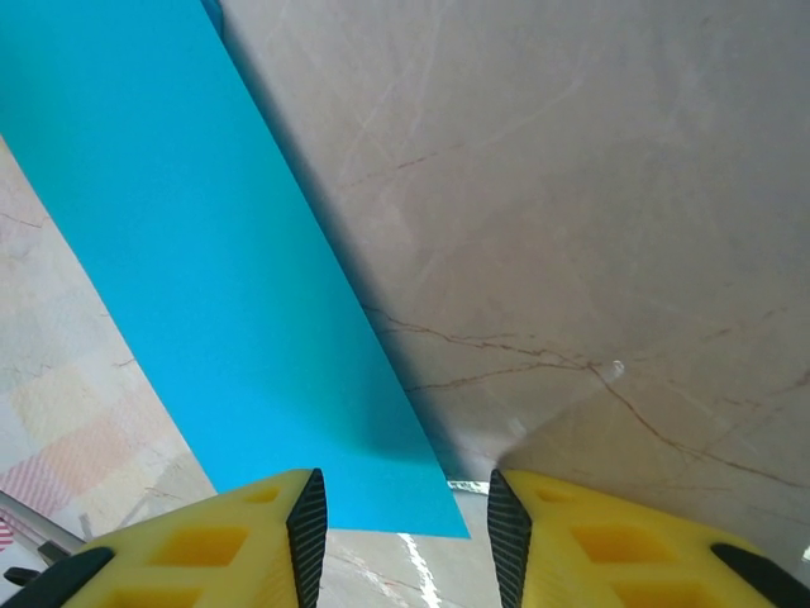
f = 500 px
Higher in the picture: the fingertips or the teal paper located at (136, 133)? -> the teal paper located at (136, 133)
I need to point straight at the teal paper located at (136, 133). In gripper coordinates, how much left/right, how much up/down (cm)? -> 5.6 cm left; 5.9 cm up
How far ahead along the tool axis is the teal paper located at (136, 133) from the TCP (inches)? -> 1.5 in
